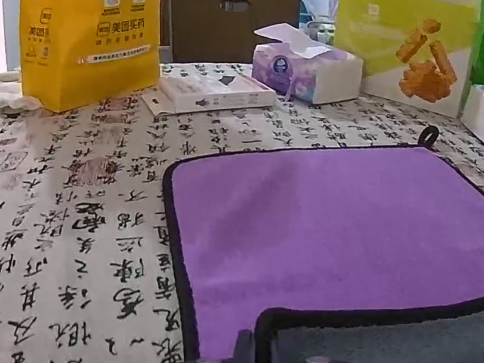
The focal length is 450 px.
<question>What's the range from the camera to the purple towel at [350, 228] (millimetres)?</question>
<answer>Approximately 323 millimetres.</answer>
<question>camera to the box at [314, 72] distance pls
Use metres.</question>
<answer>It's 0.554 metres away.</answer>
